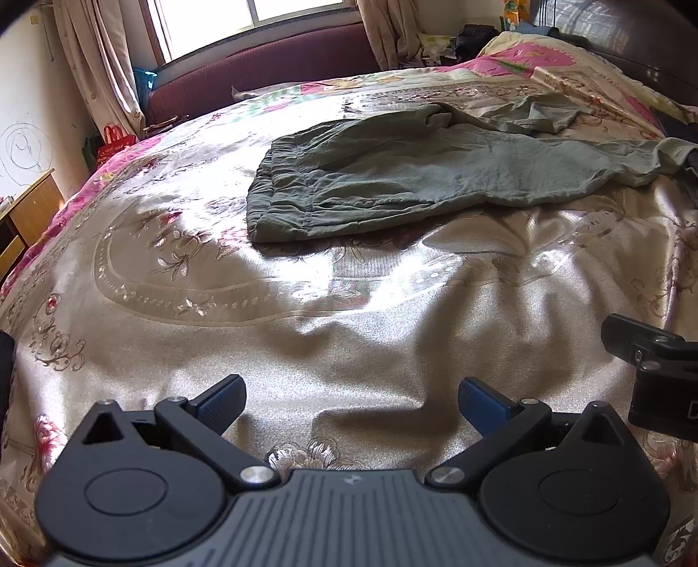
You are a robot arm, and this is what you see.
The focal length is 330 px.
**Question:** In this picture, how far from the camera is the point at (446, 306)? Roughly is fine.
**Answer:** About 7 inches.

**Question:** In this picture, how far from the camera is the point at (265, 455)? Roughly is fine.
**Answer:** About 6 inches.

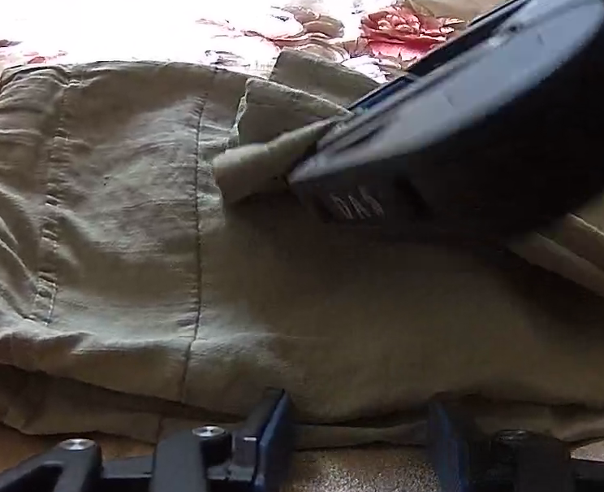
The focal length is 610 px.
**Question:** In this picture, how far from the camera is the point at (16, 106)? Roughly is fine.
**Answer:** About 9 inches.

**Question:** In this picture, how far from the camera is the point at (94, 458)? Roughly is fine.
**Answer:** About 4 inches.

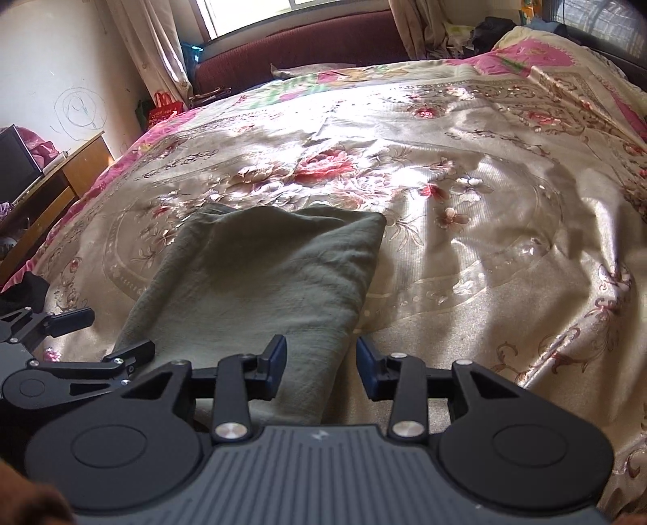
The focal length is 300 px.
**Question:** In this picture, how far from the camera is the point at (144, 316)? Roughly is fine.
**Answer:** About 9 inches.

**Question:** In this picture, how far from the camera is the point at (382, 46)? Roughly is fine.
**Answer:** About 62 inches.

